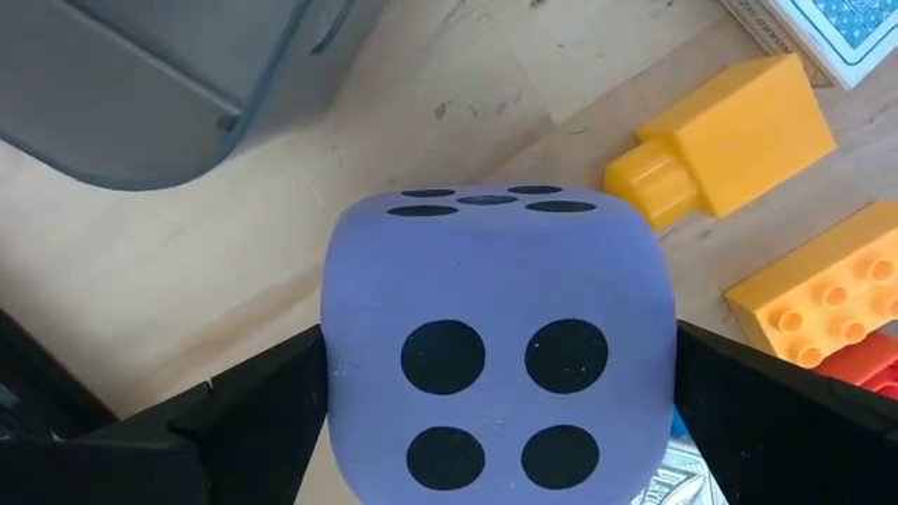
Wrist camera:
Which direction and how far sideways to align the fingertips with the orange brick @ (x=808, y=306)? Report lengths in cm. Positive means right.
10.8
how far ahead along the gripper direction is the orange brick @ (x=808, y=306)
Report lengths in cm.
3.9
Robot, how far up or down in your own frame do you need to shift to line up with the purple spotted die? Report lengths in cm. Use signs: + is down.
-1.4
